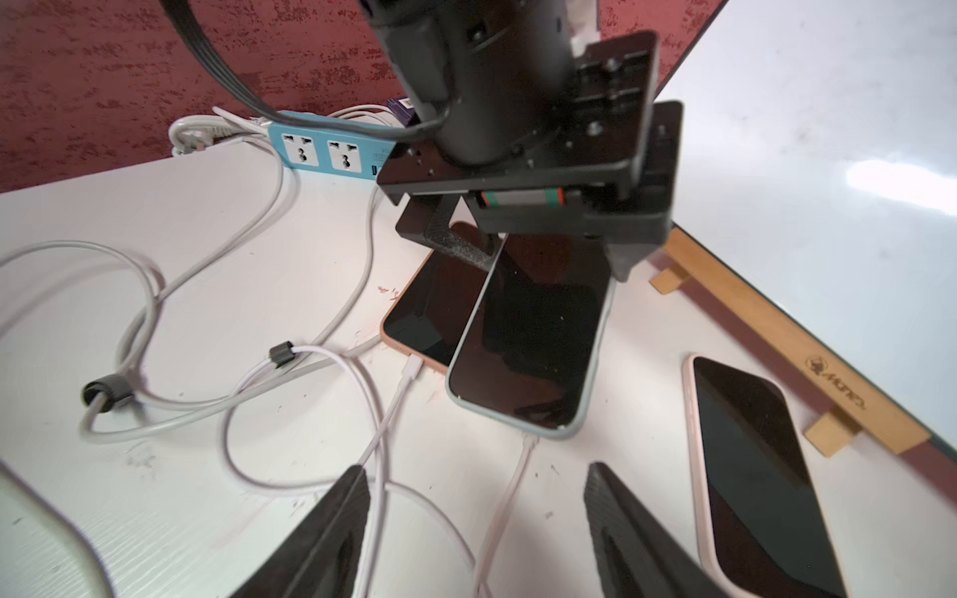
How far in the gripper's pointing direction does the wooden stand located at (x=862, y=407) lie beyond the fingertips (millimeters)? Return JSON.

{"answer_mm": 97}

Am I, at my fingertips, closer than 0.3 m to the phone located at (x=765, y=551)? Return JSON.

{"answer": true}

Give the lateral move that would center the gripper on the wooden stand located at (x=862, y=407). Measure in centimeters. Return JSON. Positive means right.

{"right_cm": 24.2}

